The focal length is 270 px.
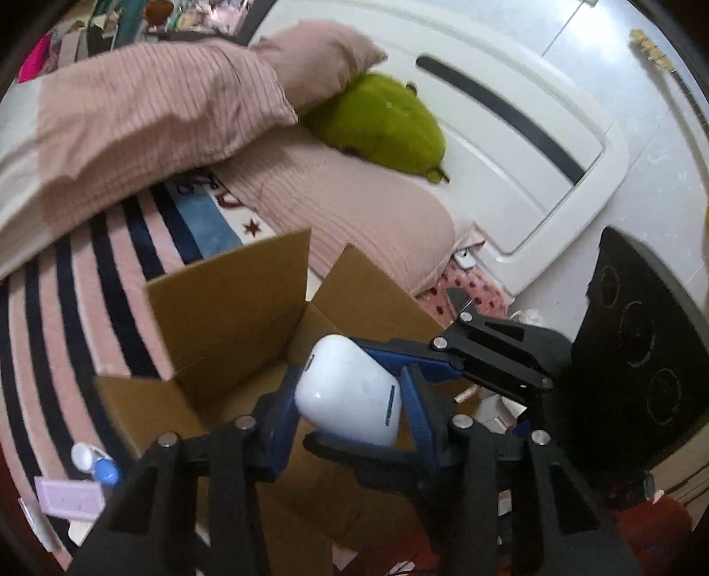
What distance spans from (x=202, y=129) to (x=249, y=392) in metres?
0.39

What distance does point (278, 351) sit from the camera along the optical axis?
0.28m

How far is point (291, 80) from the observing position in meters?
0.35

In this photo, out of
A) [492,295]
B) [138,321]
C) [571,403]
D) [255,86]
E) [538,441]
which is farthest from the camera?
[492,295]

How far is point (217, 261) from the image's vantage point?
0.474 ft

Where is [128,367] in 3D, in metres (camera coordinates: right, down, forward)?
(-0.240, 0.073, 0.209)

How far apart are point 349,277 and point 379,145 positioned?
17.17 inches

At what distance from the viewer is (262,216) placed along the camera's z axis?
0.43m

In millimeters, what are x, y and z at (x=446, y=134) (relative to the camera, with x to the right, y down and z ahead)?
(240, -423, 572)

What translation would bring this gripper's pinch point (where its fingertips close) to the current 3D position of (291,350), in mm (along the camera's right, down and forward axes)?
(-66, 20, 156)

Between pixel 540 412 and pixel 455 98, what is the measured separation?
0.73 metres

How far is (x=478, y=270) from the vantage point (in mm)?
615

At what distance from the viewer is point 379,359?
0.12 metres

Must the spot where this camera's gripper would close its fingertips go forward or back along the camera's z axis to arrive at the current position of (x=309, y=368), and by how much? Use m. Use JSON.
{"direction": "back", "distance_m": 0.028}

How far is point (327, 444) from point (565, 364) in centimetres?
12.9

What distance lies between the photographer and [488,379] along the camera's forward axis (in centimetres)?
12.4

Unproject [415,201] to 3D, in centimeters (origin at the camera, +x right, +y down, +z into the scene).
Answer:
(11.8, -18.5, 48.2)

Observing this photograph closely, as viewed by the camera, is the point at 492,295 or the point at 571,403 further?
the point at 492,295

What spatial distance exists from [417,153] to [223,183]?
0.40m

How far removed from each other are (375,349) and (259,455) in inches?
2.82

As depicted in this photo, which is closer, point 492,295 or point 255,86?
point 255,86

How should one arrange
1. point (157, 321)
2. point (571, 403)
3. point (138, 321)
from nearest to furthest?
point (571, 403) < point (157, 321) < point (138, 321)

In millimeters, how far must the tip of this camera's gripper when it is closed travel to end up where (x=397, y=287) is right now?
87

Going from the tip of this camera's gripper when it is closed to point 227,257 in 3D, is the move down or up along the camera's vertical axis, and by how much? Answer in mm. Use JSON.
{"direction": "up", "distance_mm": 60}

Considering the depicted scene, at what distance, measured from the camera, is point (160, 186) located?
0.38 metres

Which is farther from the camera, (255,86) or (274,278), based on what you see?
(255,86)

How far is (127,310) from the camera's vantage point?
0.796ft
